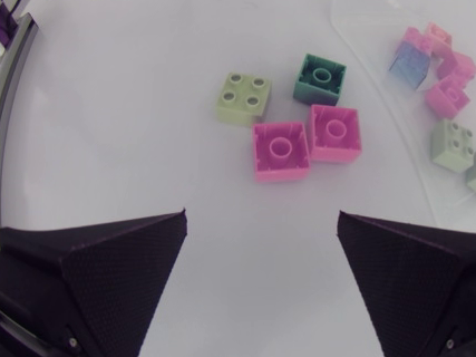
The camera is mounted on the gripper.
If the magenta brick located at column 447, row 99 were slid straight toward the pink brick located at column 281, row 160, would it move right or left across the image? Answer: left
Shove the pink brick located at column 281, row 160 away from the magenta brick located at column 447, row 99: does it go left or right in this picture? Answer: left
If a horizontal line swept down the image from its top edge, which would it touch first, the lime green brick located at column 242, row 104 or the pink brick located at column 281, row 160? Answer: the lime green brick
